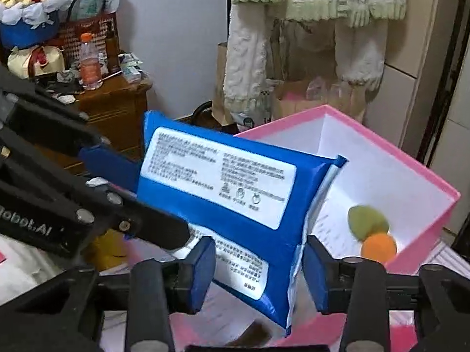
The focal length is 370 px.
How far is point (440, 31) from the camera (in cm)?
102.4
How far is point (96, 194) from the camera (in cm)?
13.1
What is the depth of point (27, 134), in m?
0.17
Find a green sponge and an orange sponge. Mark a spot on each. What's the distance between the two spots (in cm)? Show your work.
Green sponge: pixel (366, 220), depth ≈ 39.0 cm
Orange sponge: pixel (379, 246), depth ≈ 35.9 cm
Gap in the image plane ≈ 2.5 cm
Depth gap = 39.0 - 35.9 = 3.1 cm
Distance = √(gap in the image plane² + depth gap²) = √(2.5² + 3.1²) = 4.0 cm
